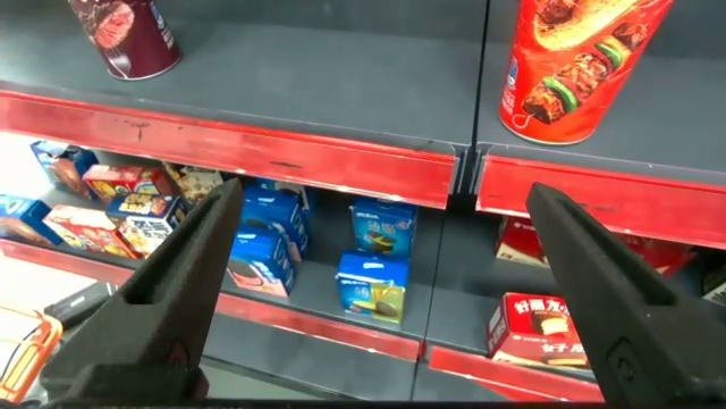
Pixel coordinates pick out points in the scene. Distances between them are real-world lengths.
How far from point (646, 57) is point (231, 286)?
63.3cm

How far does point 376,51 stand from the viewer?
0.339m

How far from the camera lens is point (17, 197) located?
0.677 m

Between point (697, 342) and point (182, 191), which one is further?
point (182, 191)

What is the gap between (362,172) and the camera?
0.282 m

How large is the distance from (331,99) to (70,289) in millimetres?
1421

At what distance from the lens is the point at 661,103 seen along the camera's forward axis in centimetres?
26.8

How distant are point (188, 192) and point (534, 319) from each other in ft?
2.108

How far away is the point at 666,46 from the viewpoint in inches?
12.35

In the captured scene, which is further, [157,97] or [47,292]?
[47,292]

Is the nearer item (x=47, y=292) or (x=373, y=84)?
(x=373, y=84)

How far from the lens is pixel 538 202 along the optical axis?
0.386ft

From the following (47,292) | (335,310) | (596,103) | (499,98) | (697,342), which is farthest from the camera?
(47,292)

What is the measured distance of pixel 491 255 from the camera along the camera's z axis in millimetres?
663

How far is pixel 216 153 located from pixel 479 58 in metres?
0.239

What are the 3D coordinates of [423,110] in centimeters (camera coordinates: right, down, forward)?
(4.7, -7.1, 28.4)

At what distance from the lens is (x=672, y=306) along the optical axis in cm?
7.6

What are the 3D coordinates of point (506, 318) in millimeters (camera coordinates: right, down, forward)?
(193, 154, 495)

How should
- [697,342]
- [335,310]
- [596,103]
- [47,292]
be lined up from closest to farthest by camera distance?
[697,342]
[596,103]
[335,310]
[47,292]

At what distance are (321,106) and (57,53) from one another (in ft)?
0.977

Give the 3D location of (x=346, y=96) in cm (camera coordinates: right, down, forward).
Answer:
(-1.3, -8.8, 30.2)

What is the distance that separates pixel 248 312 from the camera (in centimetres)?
66.0

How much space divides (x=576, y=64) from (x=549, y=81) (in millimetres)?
17
